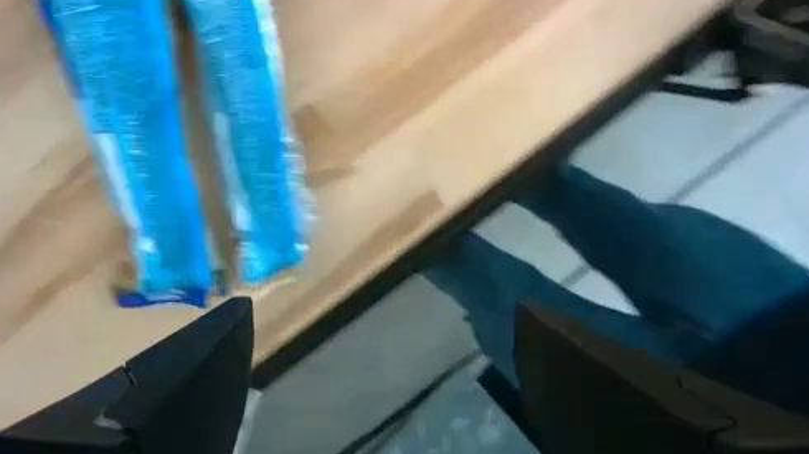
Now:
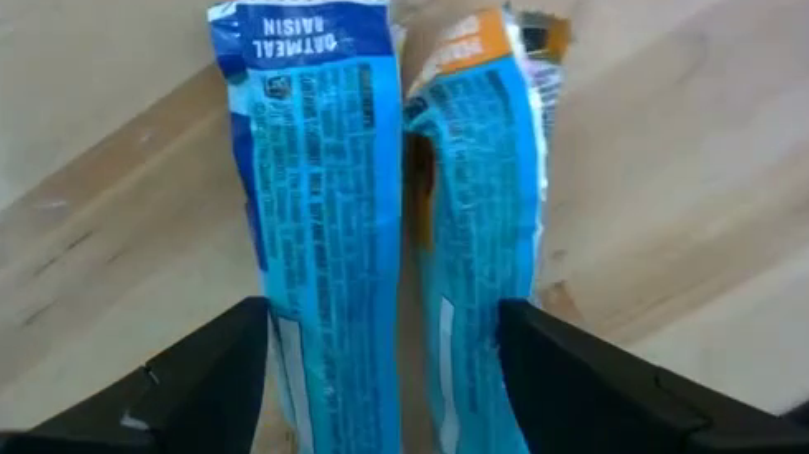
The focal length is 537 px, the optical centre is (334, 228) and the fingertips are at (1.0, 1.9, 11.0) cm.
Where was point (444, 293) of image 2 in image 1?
[214, 106]
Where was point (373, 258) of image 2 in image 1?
[157, 81]
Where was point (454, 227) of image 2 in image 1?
[209, 55]
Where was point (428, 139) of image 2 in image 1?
out of view
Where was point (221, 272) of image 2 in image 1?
[47, 105]
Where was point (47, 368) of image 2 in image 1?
out of view
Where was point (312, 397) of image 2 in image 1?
[130, 184]
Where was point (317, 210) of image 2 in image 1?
[110, 48]
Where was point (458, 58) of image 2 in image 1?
out of view
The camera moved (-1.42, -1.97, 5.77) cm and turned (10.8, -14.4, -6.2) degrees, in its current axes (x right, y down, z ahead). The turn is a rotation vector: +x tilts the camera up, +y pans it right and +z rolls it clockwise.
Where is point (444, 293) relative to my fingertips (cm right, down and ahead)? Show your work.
In image 1: (214, 106)
Lens distortion: small
With the camera's turn undone = (214, 106) rotated by (-10.8, 14.4, 6.2) degrees = (360, 207)
Parallax in y = 207 - 293 = -86 px
Pixels from centre = 207 - 228 = -21 px
Depth = (focal length * move down - pixels from centre * move ahead) / parallax = (537 * (-1.97) - (-21) * 5.77) / (-86) = (-1057.89 - (-121.17)) / (-86) = -936.72 / (-86) = 10.9 cm
Right of the camera = (x - centre x) * depth / focal length = (444 - 334) * 10.9 / 537 = 2.2 cm
Down from the camera = (y - centre y) * depth / focal length = (293 - 228) * 10.9 / 537 = 1.3 cm
From the fingertips = (right, down, depth) - fingertips = (2.2, 1.3, 10.9) - (1.0, 1.9, 11.0) = (1.2, -0.6, -0.1) cm
Between the fingers? yes
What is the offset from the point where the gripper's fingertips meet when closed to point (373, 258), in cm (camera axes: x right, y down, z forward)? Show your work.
In image 1: (157, 81)
Lens distortion: small
With the camera's turn undone = (157, 81) rotated by (-10.8, 14.4, 6.2) degrees = (312, 180)
Parallax in y = 180 - 258 = -78 px
Pixels from centre = 180 - 228 = -48 px
Depth = (focal length * move down - pixels from centre * move ahead) / parallax = (537 * (-1.97) - (-48) * 5.77) / (-78) = (-1057.89 - (-276.96)) / (-78) = -780.93 / (-78) = 10.0 cm
Right of the camera = (x - centre x) * depth / focal length = (373 - 334) * 10.0 / 537 = 0.7 cm
Down from the camera = (y - centre y) * depth / focal length = (258 - 228) * 10.0 / 537 = 0.6 cm
From the fingertips = (right, down, depth) - fingertips = (0.7, 0.6, 10.0) - (1.0, 1.9, 11.0) = (-0.3, -1.3, -1.0) cm
Between the fingers? maybe
